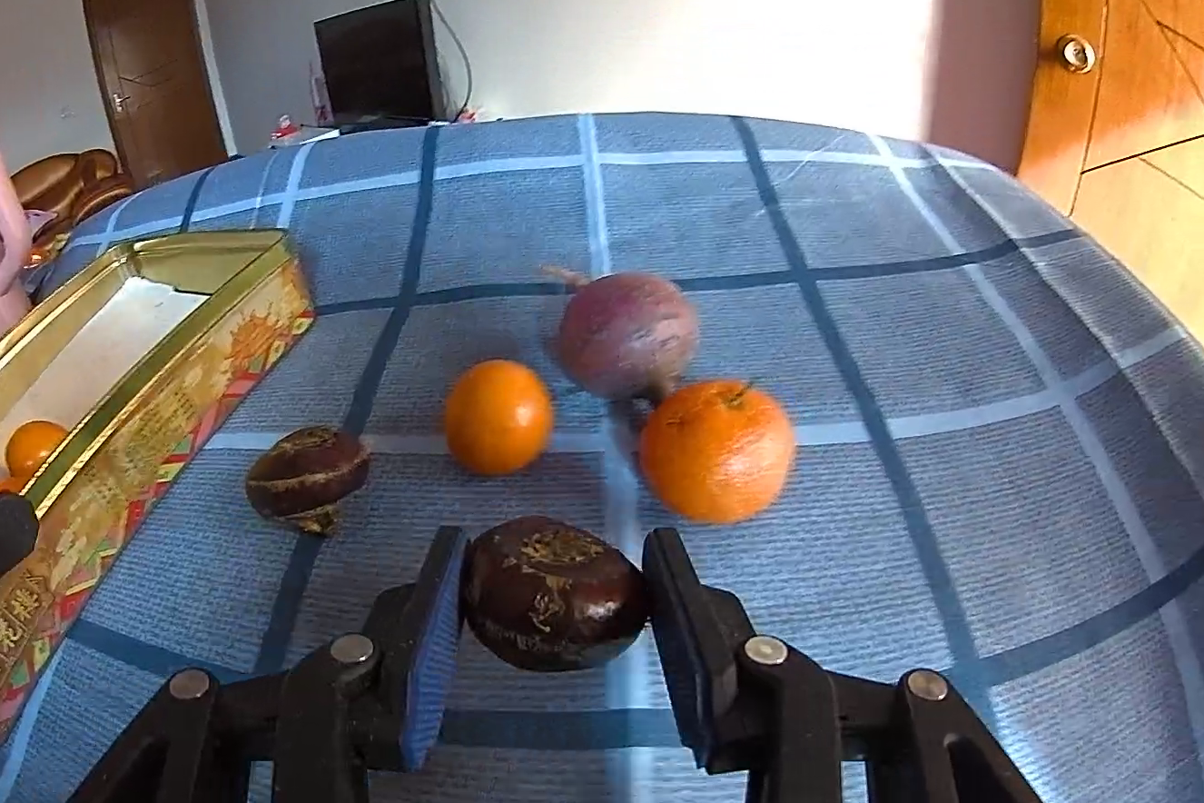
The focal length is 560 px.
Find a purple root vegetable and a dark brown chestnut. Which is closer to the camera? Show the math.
Purple root vegetable: pixel (626, 334), depth ≈ 18.9 cm
Dark brown chestnut: pixel (557, 596), depth ≈ 10.1 cm
Compare the depths: 10.1 < 18.9
Closer to the camera: dark brown chestnut
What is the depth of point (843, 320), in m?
0.24
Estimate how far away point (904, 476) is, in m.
0.17
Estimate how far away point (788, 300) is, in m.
0.25
